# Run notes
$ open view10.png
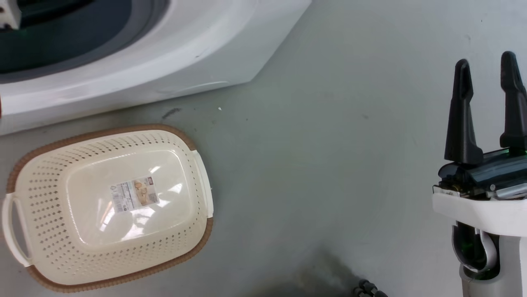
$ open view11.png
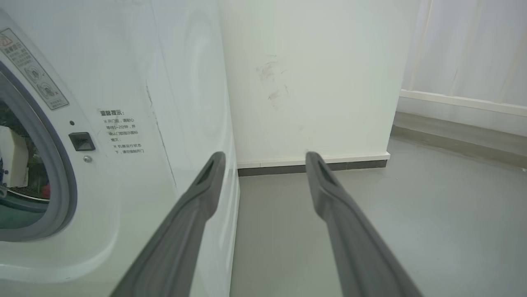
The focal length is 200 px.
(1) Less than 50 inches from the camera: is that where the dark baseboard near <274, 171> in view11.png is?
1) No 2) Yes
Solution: 2
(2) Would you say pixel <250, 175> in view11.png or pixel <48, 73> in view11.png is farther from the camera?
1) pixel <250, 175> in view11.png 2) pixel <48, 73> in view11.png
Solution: 1
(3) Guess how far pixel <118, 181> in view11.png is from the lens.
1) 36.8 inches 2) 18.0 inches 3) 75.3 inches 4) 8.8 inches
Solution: 4
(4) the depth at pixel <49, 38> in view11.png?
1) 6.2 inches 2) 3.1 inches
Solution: 1
